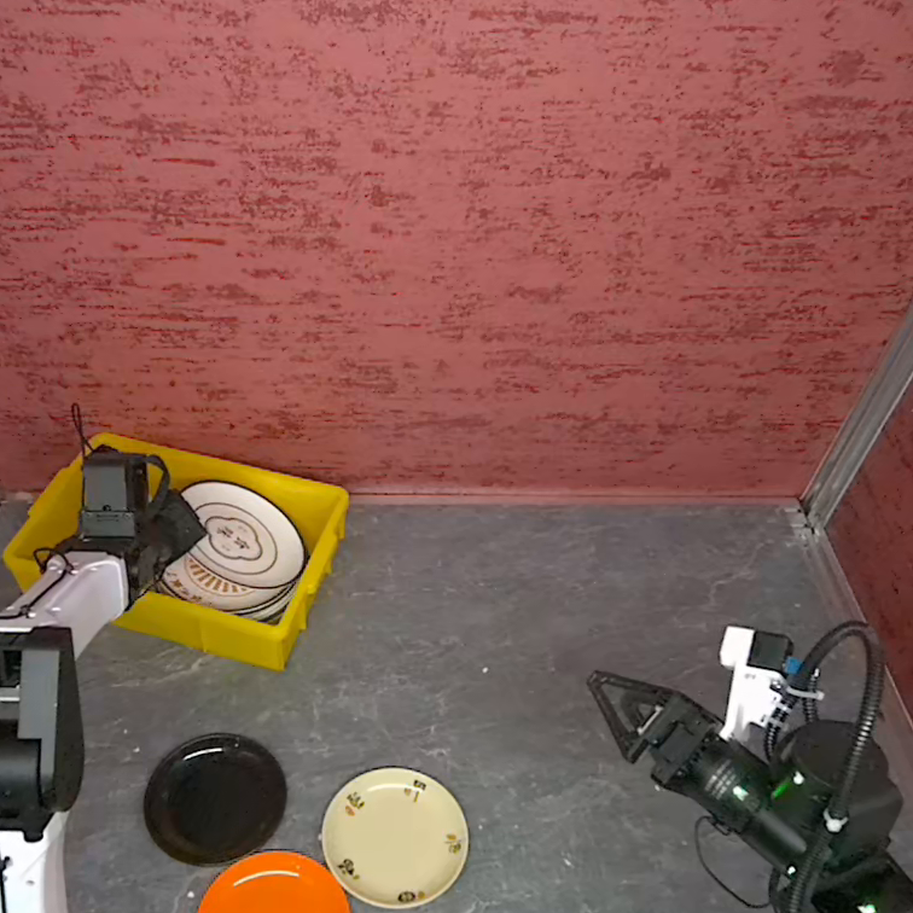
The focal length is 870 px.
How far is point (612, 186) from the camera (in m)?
0.930
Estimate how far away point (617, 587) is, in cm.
116.0
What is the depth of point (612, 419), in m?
1.177
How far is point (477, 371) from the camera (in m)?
1.115
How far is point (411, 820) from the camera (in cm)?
92.4
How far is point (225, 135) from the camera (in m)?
0.886
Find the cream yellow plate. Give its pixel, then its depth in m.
(397, 837), 0.916 m
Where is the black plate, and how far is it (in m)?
(214, 798), 0.943 m
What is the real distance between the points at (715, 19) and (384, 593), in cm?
69.6
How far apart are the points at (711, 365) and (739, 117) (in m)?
0.312
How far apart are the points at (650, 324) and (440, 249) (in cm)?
28.1
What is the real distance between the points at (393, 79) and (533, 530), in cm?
59.7
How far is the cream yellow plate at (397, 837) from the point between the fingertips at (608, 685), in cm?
29.9
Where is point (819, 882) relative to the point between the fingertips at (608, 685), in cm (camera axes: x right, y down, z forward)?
9.1, 11.0, -17.3
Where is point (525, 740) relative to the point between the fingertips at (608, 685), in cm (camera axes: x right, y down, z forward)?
-2.3, 9.4, 25.4
